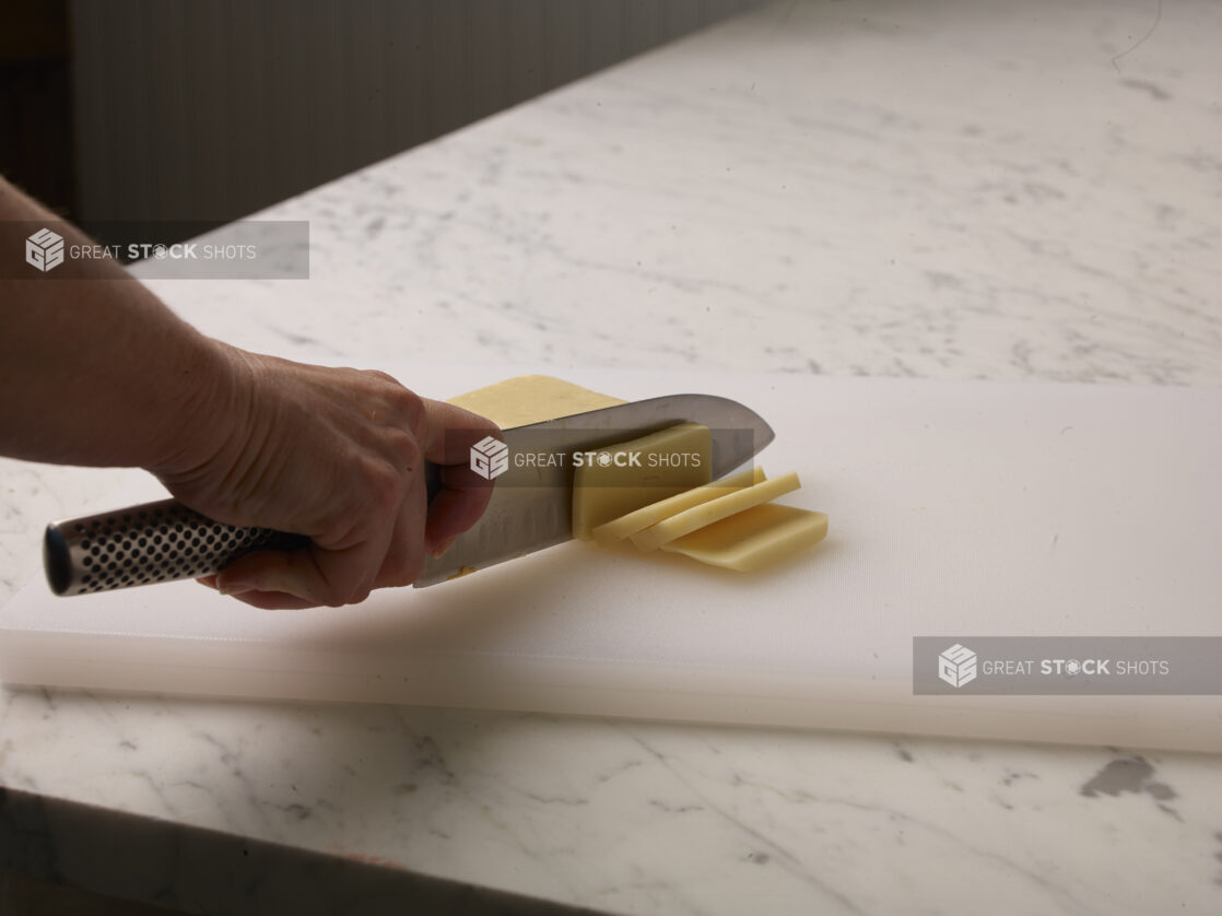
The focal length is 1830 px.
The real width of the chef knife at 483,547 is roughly 0.048 metres.
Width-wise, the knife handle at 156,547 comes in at 0.027 metres.
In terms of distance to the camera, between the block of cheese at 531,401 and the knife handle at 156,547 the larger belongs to the block of cheese.
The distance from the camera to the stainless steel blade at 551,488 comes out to 0.768 metres.
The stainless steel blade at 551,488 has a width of 0.051 metres.
